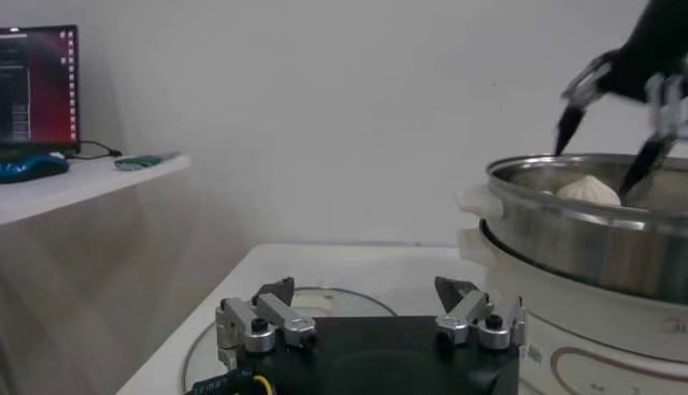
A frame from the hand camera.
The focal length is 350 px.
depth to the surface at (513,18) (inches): 24.0
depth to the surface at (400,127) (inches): 27.3
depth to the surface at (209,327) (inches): 19.7
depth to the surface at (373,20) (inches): 25.3
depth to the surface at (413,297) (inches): 22.2
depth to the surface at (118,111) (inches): 29.9
